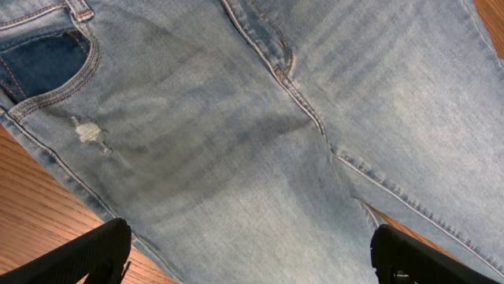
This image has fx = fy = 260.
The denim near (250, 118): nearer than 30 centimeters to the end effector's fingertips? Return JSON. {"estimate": true}
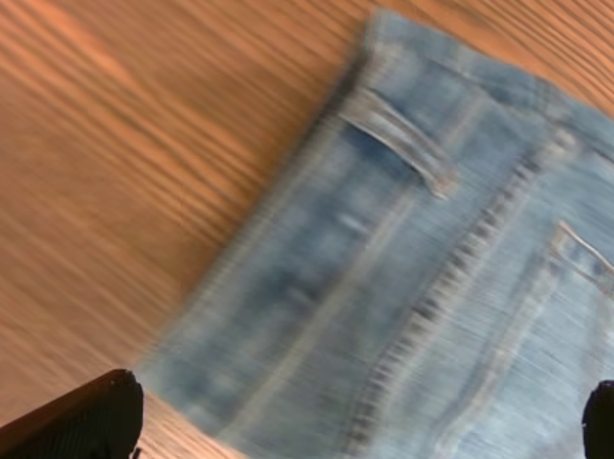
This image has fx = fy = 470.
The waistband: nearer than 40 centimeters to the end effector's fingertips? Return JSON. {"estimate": true}
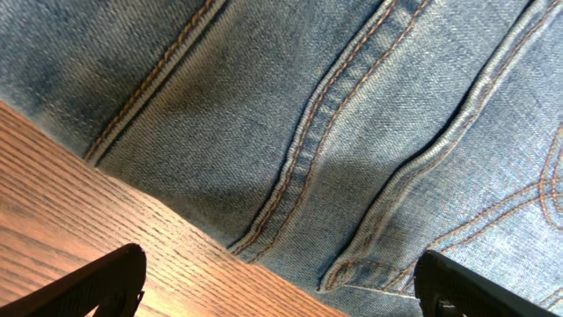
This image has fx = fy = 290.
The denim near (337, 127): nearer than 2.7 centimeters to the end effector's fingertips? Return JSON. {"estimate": false}
